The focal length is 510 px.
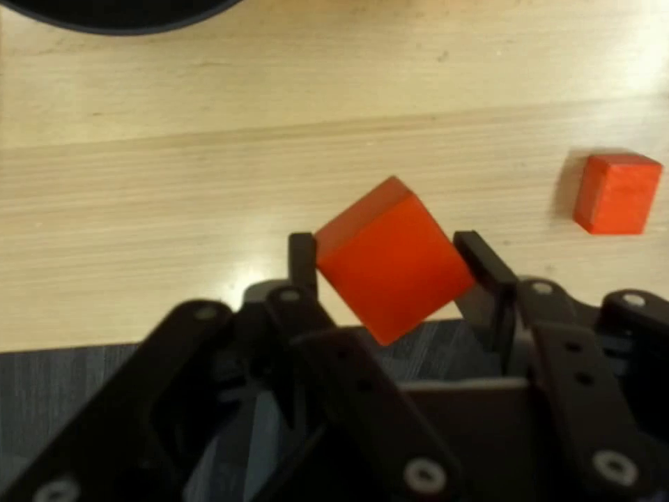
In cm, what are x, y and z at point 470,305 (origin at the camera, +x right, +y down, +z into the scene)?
(4.0, 1.6, 15.3)

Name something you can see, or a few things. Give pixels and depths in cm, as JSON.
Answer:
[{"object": "red-orange block", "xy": [402, 272], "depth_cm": 14.7}]

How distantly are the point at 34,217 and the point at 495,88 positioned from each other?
27.1 cm

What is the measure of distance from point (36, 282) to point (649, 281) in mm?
374

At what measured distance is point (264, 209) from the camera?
0.968 ft

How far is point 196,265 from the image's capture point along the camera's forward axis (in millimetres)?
311

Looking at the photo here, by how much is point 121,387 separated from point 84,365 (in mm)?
1356

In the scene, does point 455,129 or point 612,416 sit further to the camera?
point 455,129

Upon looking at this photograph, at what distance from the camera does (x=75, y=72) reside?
0.267m

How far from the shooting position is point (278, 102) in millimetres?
271

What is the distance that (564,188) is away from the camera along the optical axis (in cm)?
28.7

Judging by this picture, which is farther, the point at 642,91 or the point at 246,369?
the point at 642,91

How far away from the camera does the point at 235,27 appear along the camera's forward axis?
10.14 inches

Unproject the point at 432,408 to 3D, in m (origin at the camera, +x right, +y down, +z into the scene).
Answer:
(0.017, 0.028, 0.090)

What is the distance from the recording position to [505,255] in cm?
30.4

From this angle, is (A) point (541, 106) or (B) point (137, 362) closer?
(B) point (137, 362)

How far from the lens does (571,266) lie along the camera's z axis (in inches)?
12.01

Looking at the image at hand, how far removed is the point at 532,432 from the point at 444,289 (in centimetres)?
6.6
